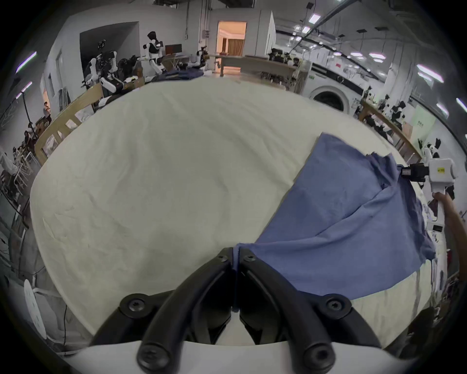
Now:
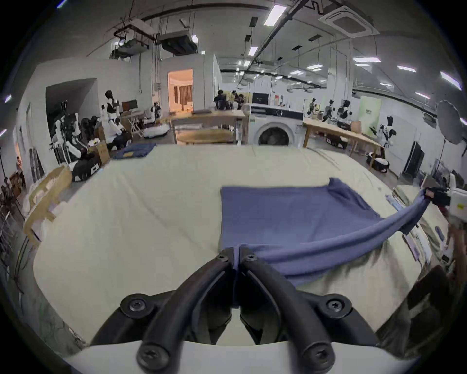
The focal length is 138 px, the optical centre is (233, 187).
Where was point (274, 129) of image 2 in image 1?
[331, 95]
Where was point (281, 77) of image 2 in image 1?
[340, 54]
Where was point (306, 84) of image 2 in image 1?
[364, 71]
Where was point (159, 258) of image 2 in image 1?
[192, 158]
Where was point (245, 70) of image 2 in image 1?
[302, 37]
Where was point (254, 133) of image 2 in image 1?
[310, 91]
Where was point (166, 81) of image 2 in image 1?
[215, 29]
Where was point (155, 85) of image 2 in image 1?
[203, 32]
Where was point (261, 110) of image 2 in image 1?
[322, 70]
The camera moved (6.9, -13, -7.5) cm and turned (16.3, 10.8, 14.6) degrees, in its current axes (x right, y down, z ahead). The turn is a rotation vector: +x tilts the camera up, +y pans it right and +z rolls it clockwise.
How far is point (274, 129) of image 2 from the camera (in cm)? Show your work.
Match in image 1: (331, 95)
Lens distortion: too large to triangulate
Depth ≈ 131.5 cm
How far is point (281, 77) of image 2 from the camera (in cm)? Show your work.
Match in image 1: (340, 54)
Lens distortion: too large to triangulate
Depth ≈ 575.0 cm
